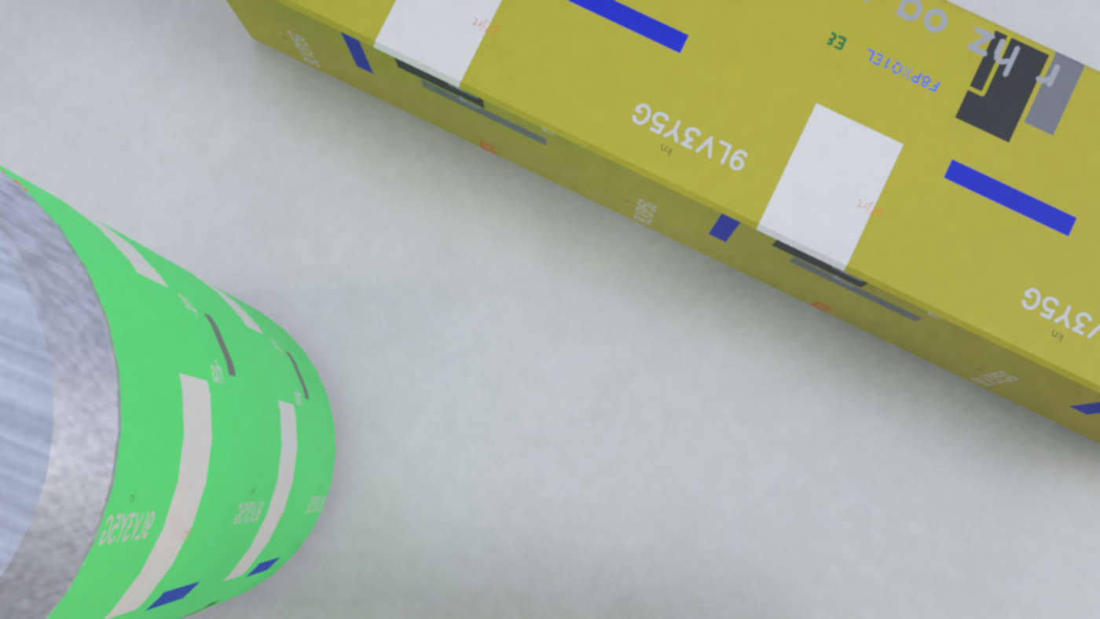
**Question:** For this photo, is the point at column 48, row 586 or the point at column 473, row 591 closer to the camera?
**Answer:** point at column 48, row 586

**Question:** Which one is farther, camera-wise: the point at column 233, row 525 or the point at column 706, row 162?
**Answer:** point at column 706, row 162

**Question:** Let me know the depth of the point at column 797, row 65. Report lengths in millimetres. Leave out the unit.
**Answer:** 221

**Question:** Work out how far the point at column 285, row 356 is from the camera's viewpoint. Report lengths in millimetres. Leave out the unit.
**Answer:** 220

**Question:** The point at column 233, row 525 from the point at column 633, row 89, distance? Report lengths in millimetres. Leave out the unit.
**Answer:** 88

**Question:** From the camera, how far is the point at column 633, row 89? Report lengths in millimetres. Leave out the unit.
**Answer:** 220

